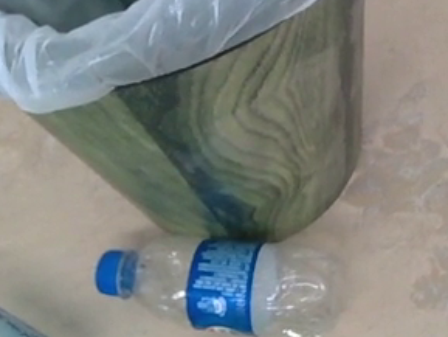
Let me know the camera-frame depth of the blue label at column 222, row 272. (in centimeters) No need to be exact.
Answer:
37 centimeters
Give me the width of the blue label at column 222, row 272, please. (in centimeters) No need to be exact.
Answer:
4 centimeters
